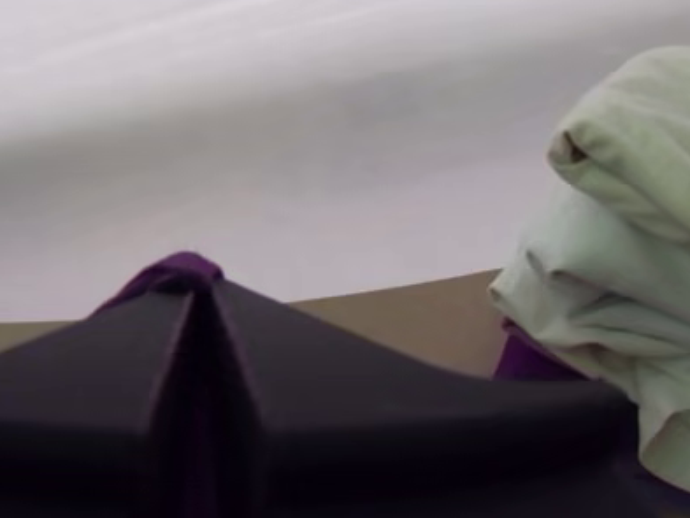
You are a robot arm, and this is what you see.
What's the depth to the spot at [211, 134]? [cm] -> 46.5 cm
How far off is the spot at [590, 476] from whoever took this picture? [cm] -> 4.6 cm
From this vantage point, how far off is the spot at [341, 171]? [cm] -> 49.7 cm
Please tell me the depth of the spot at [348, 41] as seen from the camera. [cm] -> 41.8 cm
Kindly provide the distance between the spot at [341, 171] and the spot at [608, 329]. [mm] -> 282 mm
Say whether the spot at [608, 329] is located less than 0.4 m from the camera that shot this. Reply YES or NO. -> YES
